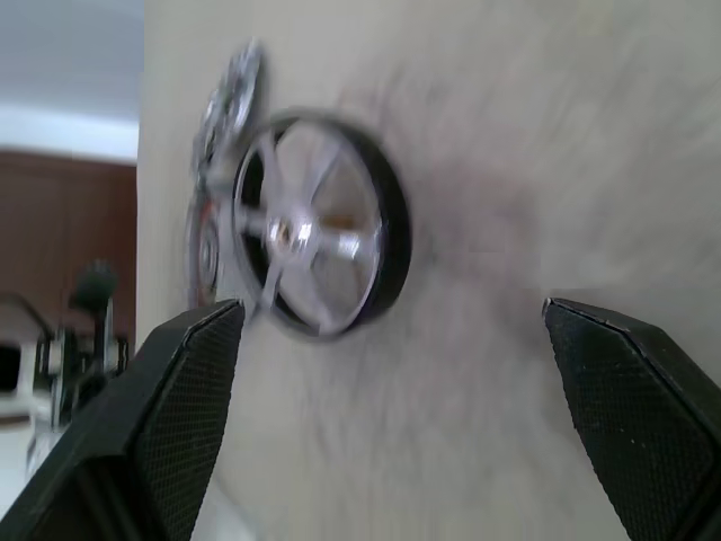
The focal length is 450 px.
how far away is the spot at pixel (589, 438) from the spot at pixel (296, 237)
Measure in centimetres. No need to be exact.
10
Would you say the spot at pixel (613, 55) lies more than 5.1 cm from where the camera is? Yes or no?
Yes.
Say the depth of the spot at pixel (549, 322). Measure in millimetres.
98
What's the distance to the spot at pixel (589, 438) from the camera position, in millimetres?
81
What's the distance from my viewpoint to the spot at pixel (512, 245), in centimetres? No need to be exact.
11
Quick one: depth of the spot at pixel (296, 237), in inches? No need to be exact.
6
